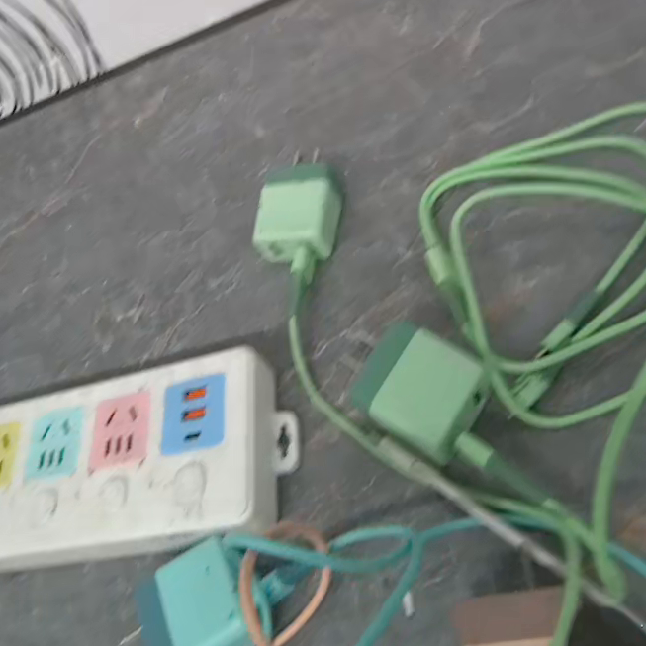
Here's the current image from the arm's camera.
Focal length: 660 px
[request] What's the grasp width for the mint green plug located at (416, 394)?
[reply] 4.8cm.
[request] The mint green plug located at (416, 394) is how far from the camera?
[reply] 27.3cm.
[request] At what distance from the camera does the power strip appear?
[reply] 31.8cm.
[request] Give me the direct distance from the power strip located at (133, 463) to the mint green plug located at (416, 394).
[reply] 13.8cm.
